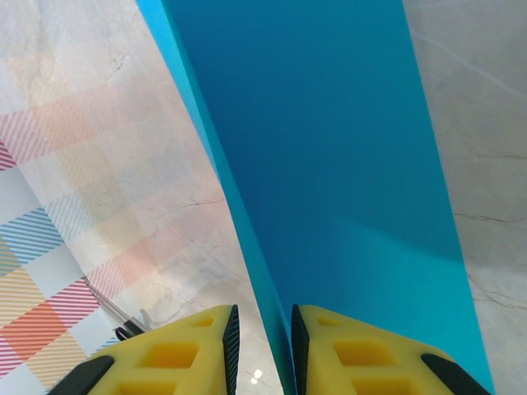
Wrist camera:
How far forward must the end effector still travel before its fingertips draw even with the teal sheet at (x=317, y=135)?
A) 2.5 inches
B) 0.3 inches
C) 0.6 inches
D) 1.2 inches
D) 1.2 inches
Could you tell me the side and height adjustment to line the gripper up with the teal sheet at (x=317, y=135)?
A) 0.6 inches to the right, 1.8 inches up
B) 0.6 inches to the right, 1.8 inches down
A) 0.6 inches to the right, 1.8 inches up
